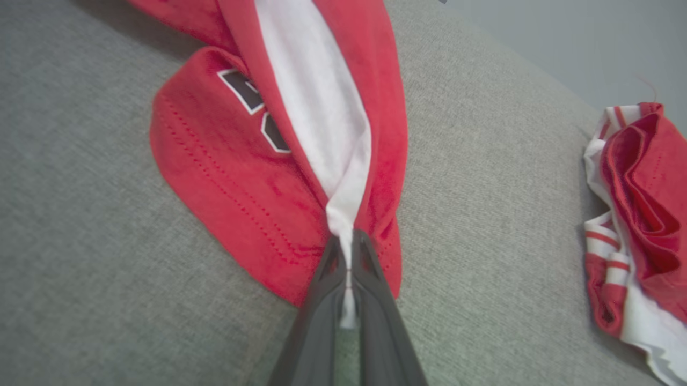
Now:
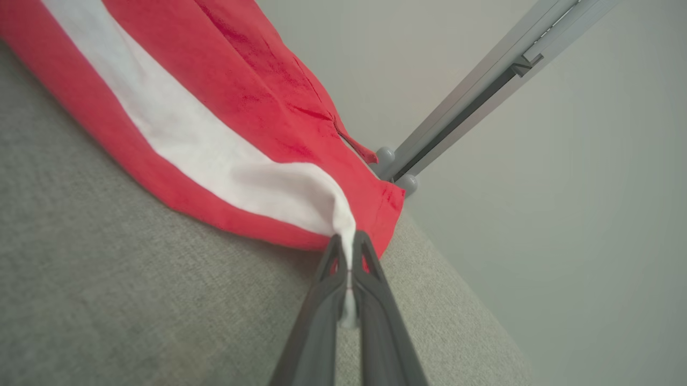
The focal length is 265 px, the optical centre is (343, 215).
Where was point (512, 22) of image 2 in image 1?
out of view
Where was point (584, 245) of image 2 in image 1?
[597, 21]
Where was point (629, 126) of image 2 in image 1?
out of view
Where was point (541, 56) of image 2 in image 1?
out of view
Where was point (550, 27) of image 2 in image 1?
out of view
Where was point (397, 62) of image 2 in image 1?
out of view
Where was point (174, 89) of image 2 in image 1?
out of view
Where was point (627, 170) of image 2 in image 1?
out of view
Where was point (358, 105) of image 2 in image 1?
out of view
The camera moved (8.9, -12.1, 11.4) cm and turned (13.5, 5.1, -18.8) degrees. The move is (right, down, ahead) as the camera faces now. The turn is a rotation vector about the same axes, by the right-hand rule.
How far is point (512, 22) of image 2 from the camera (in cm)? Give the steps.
In image 1: out of view, so can't triangulate
Depth by eye ≈ 35.9 cm
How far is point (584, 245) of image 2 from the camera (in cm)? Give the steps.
In image 1: (597, 21)
Lens distortion: too large to triangulate
Depth by eye ≈ 40.8 cm
